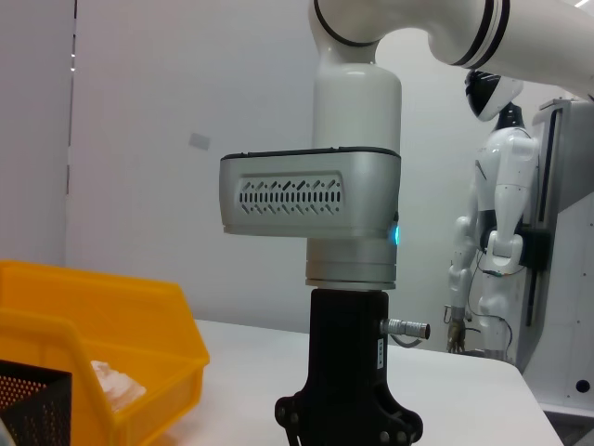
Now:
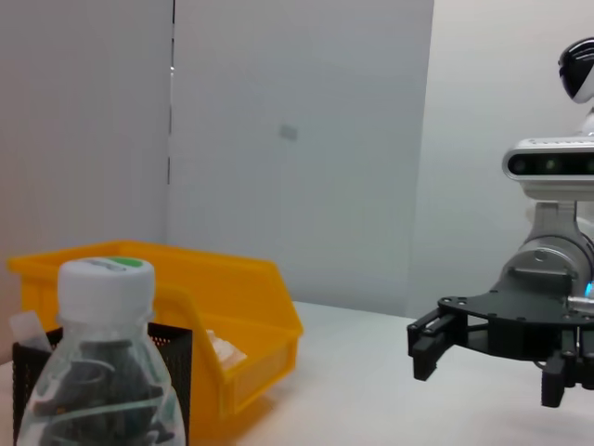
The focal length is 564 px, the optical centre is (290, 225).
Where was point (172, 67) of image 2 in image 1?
[72, 66]
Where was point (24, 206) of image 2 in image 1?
out of view
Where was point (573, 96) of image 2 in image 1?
[478, 114]
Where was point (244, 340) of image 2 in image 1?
[144, 371]
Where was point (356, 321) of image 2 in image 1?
[270, 340]
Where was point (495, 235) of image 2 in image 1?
[406, 246]
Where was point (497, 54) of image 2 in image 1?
[407, 72]
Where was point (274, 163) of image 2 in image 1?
[184, 175]
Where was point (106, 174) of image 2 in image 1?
out of view
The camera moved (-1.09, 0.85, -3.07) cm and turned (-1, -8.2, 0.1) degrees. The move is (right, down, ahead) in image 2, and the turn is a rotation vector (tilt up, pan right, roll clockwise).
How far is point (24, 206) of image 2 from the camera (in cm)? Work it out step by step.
Same point in image 1: out of view, so can't triangulate
Depth by eye ≈ 59.4 cm
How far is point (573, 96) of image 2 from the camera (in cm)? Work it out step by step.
Same point in image 1: (478, 114)
Lens distortion: small
Without the rotation = (478, 114) rotated by (1, 8.2, -0.1) degrees = (574, 96)
Disparity in x = 574 − 573 = 1 px, too small to triangulate
Depth by eye ≈ 187.1 cm
